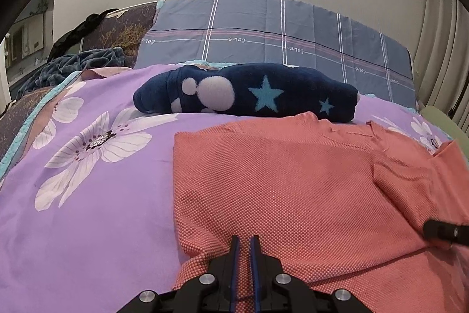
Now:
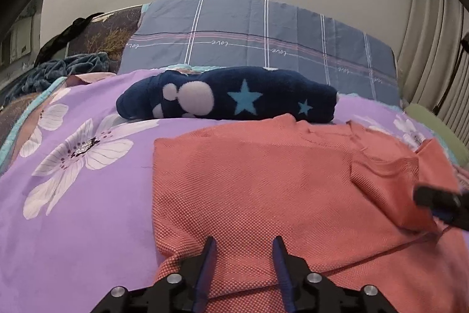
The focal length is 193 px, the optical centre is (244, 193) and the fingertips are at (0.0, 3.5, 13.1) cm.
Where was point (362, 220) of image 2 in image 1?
[383, 223]
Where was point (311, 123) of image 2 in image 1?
[332, 122]
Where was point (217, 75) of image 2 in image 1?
[236, 71]
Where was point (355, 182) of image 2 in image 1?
[377, 183]
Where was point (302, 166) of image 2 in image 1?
[325, 166]
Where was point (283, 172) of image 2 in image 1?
[307, 171]
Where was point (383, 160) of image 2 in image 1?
[403, 163]
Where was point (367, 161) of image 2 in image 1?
[388, 163]
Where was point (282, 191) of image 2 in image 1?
[306, 191]
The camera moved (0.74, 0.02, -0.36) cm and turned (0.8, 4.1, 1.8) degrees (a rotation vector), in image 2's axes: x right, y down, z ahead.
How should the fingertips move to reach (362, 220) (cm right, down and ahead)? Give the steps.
Match in image 1: (383, 223)
Lens distortion: too large to triangulate
Depth by eye ≈ 14.3 cm
Right of the camera ≈ 10.1 cm
Down from the camera ≈ 2.3 cm
Offset = (right, down, depth) − fingertips = (10.1, 2.3, 14.3) − (0.0, 3.5, 13.1) = (10.1, -1.2, 1.2) cm
Would closing now pinch that exact spot? no
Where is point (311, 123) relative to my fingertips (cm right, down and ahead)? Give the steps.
Match in image 1: (332, 122)
Lens distortion: too large to triangulate
Depth by eye ≈ 28.7 cm
Right of the camera ≈ 10.8 cm
Down from the camera ≈ -11.4 cm
Offset = (right, down, depth) − fingertips = (10.8, -11.4, 28.7) − (0.0, 3.5, 13.1) = (10.8, -14.9, 15.6) cm
Would closing now pinch that exact spot? no
